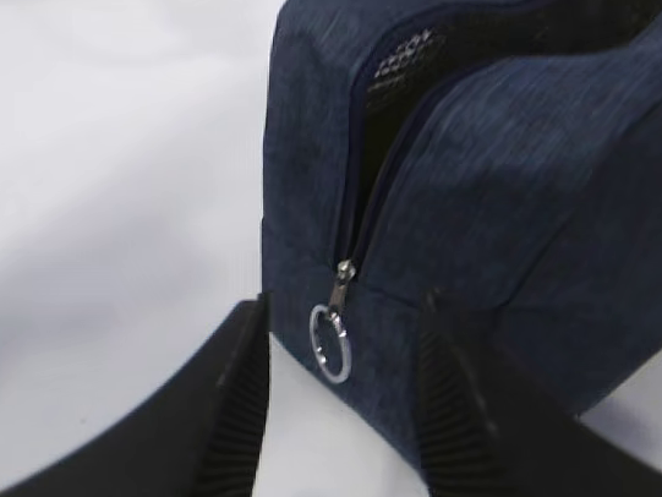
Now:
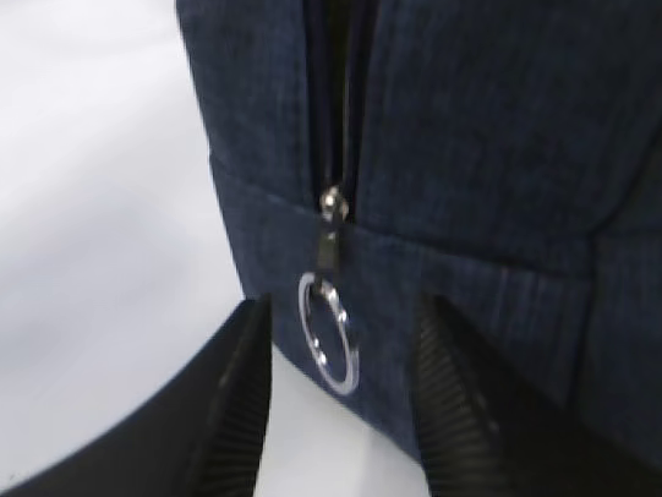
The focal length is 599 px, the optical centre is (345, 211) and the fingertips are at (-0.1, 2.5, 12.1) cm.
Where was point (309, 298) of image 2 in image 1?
[318, 320]
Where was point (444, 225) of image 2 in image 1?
[413, 293]
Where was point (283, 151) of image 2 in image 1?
[319, 232]
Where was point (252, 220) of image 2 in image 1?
[286, 269]
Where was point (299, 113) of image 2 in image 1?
[333, 214]
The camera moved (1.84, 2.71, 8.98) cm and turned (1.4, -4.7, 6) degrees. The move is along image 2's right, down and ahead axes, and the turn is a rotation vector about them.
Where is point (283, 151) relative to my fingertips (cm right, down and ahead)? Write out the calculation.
Match in image 1: (319, 232)
Lens distortion: small
Corrected for the turn = (319, 232) rotated by (-1.4, 4.7, -6) degrees = (371, 247)
Parallax in y = 247 - 151 = 96 px
Pixels from centre = 247 - 211 = 36 px
Depth = (focal length * move down - pixels from centre * move ahead) / parallax = (599 * 2.71 - 36 * 8.98) / 96 = (1623.29 - 323.28) / 96 = 1300.01 / 96 = 13.5 cm
Right of the camera = (x - centre x) * depth / focal length = (283 - 345) * 13.5 / 599 = -1.4 cm
Down from the camera = (y - centre y) * depth / focal length = (151 - 211) * 13.5 / 599 = -1.4 cm
Offset = (right, down, depth) - fingertips = (-1.4, -1.4, 13.5) - (-0.1, 2.5, 12.1) = (-1.3, -3.9, 1.4) cm
Would closing now pinch that exact spot? no
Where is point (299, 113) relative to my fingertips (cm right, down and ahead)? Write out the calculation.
Match in image 1: (333, 214)
Lens distortion: small
Corrected for the turn = (333, 214) rotated by (-1.4, 4.7, -6) degrees = (383, 227)
Parallax in y = 227 - 113 = 114 px
Pixels from centre = 227 - 211 = 16 px
Depth = (focal length * move down - pixels from centre * move ahead) / parallax = (599 * 2.71 - 16 * 8.98) / 114 = (1623.29 - 143.68) / 114 = 1479.61 / 114 = 13.0 cm
Right of the camera = (x - centre x) * depth / focal length = (299 - 345) * 13.0 / 599 = -1.0 cm
Down from the camera = (y - centre y) * depth / focal length = (113 - 211) * 13.0 / 599 = -2.1 cm
Offset = (right, down, depth) - fingertips = (-1.0, -2.1, 13.0) - (-0.1, 2.5, 12.1) = (-0.9, -4.6, 0.9) cm
Would closing now pinch that exact spot? no
